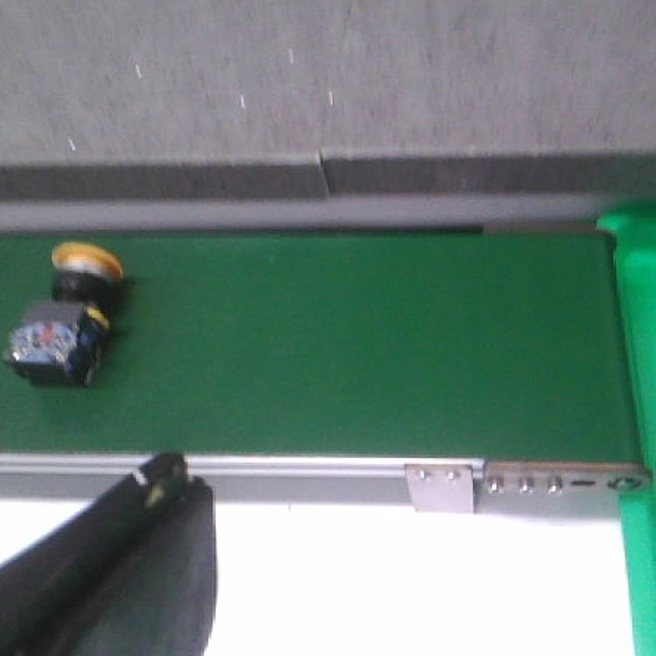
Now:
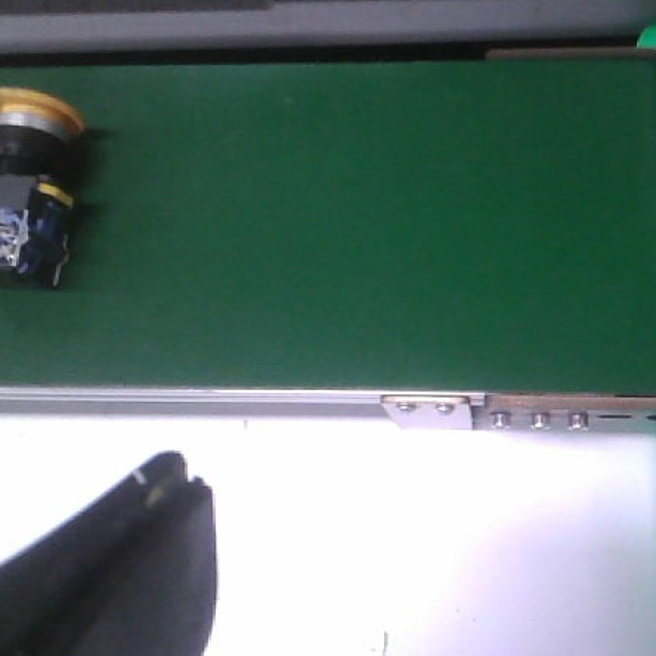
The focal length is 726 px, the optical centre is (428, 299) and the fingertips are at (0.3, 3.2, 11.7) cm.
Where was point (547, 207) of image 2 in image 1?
[526, 330]
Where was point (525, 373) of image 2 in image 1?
[512, 446]
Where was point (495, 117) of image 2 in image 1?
[488, 270]
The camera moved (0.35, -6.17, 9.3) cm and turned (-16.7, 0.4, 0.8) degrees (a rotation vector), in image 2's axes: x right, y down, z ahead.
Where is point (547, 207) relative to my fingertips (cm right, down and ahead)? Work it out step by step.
Match in image 1: (526, 330)
Lens distortion: small
Corrected for the turn = (526, 330) rotated by (16.7, -0.4, -0.8) degrees = (523, 113)
Shift in y = 113 - 207 = -94 px
Pixels from centre = 113 - 299 = -186 px
Depth = (focal length * move down - pixels from centre * move ahead) / shift = (726 * (-6.17) - (-186) * 9.3) / (-94) = (-4479.42 - (-1729.8)) / (-94) = -2749.62 / (-94) = 29.3 cm
Right of the camera = (x - centre x) * depth / focal length = (547 - 428) * 29.3 / 726 = 4.8 cm
Down from the camera = (y - centre y) * depth / focal length = (207 - 299) * 29.3 / 726 = -3.7 cm
Offset = (right, down, depth) - fingertips = (4.8, -3.7, 29.3) - (0.3, 3.2, 11.7) = (4.5, -6.9, 17.6) cm
Between the fingers? no
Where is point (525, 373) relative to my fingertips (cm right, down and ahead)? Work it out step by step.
Match in image 1: (512, 446)
Lens distortion: small
Corrected for the turn = (512, 446) rotated by (16.7, -0.4, -0.8) degrees = (506, 231)
Shift in y = 231 - 373 = -142 px
Pixels from centre = 231 - 299 = -68 px
Depth = (focal length * move down - pixels from centre * move ahead) / shift = (726 * (-6.17) - (-68) * 9.3) / (-142) = (-4479.42 - (-632.4)) / (-142) = -3847.02 / (-142) = 27.1 cm
Right of the camera = (x - centre x) * depth / focal length = (525 - 428) * 27.1 / 726 = 3.6 cm
Down from the camera = (y - centre y) * depth / focal length = (373 - 299) * 27.1 / 726 = 2.8 cm
Offset = (right, down, depth) - fingertips = (3.6, 2.8, 27.1) - (0.3, 3.2, 11.7) = (3.3, -0.4, 15.4) cm
Between the fingers? no
